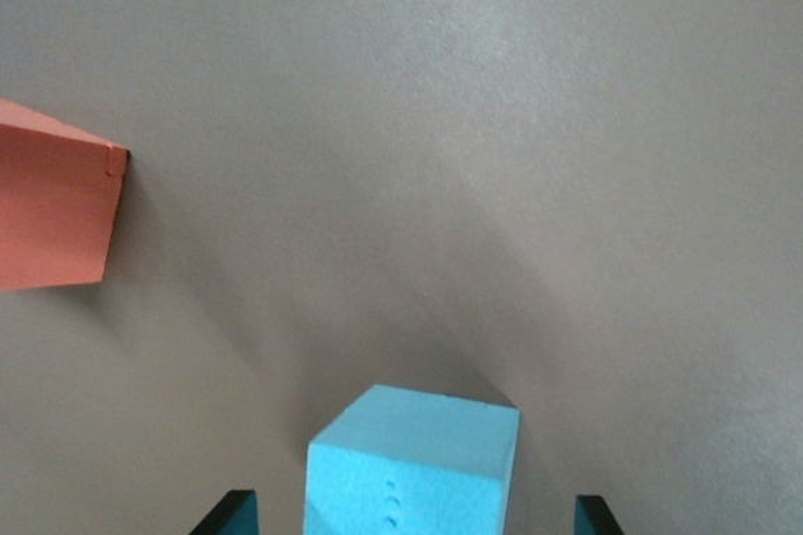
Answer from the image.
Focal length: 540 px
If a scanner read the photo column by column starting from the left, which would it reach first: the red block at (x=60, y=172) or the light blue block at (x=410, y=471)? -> the red block
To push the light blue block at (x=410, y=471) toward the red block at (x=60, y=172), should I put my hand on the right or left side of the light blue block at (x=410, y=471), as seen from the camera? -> right
